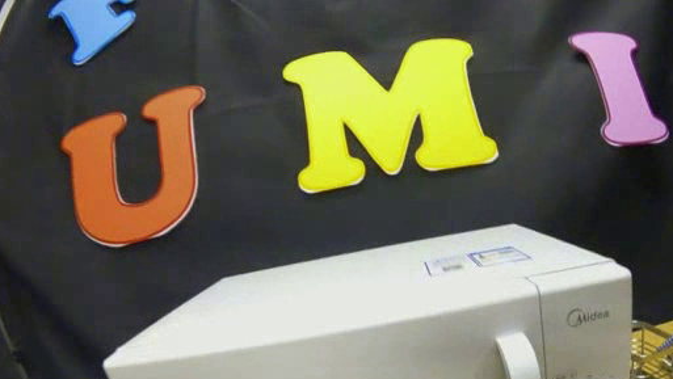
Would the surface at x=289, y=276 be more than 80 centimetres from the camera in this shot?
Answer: No.
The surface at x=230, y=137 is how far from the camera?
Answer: 73.1 centimetres.
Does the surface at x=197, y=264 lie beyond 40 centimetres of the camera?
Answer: Yes.
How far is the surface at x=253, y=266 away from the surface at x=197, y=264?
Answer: 10.3 centimetres.
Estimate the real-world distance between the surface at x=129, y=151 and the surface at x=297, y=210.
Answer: 35.4 centimetres.
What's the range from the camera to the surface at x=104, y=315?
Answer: 67.8 centimetres.
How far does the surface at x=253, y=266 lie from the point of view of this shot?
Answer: 70.5 centimetres.
